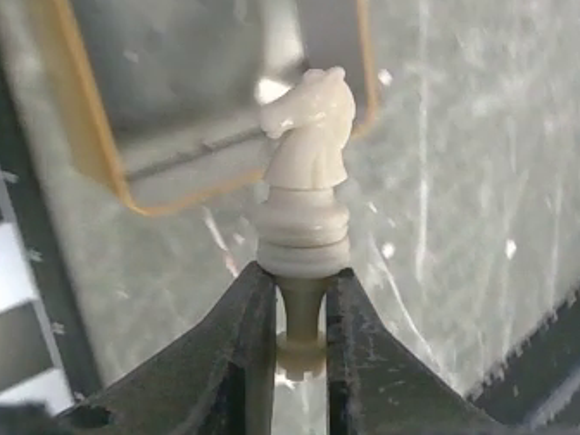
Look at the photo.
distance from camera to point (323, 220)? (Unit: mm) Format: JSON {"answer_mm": 131}
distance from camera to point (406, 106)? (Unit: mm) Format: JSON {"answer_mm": 391}
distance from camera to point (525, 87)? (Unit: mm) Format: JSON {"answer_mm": 442}
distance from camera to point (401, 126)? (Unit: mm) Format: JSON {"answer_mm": 392}
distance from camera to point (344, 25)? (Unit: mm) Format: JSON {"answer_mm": 354}
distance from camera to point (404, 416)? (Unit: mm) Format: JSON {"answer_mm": 75}
